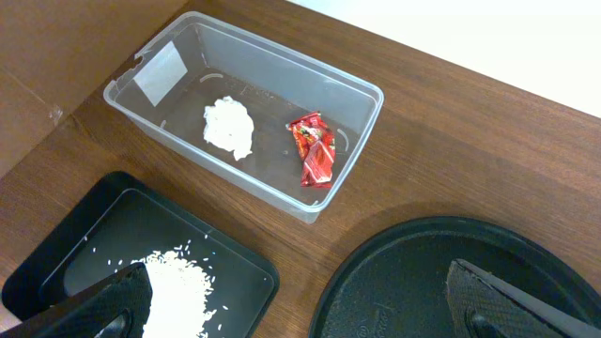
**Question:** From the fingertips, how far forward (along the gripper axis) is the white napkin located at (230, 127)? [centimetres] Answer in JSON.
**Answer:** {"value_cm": 34.3}

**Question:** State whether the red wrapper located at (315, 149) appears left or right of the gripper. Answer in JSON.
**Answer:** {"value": "right"}

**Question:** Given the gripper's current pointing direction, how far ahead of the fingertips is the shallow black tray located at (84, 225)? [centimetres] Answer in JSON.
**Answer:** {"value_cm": 24.6}

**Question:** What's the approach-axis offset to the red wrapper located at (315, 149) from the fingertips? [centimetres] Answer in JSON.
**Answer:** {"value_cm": 31.6}

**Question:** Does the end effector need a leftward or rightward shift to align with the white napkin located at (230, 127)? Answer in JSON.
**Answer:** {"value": "left"}

